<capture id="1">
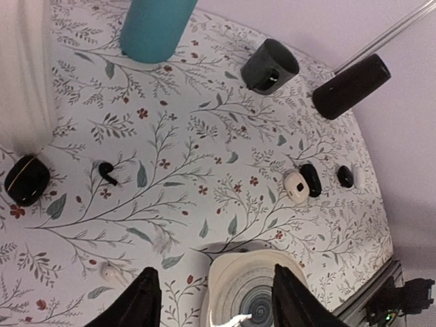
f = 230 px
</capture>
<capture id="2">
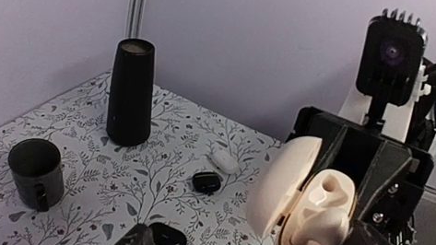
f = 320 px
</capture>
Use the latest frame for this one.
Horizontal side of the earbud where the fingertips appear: left
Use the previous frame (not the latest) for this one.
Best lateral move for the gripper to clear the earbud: right.
